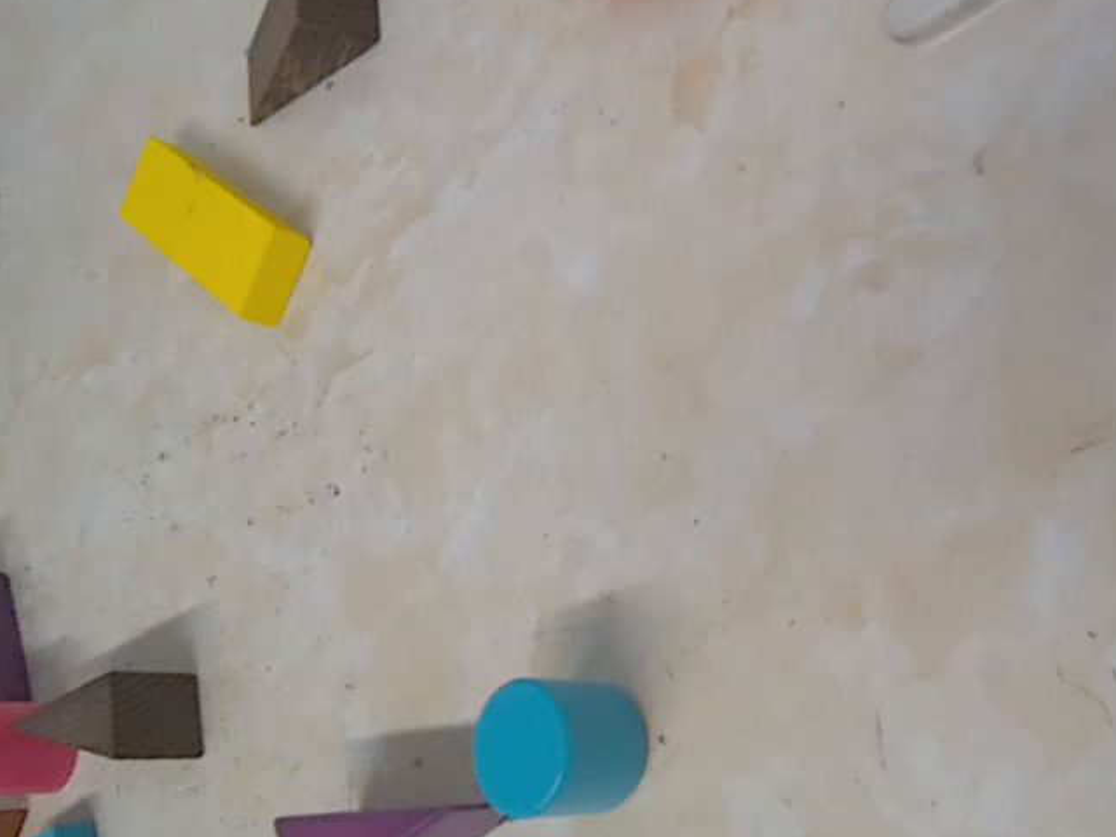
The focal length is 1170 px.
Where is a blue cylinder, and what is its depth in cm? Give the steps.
Location: (565, 738)
Opposite edges: (475, 748), (646, 748)
Span in the image = 646 - 475 = 171 px
Physical span: about 3.9 cm
Distance = focal length * physical span / span in the image = 1170 * 3.9 / 171 = 26.7 cm
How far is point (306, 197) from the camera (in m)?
0.381
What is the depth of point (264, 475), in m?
0.374
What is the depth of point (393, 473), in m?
0.340
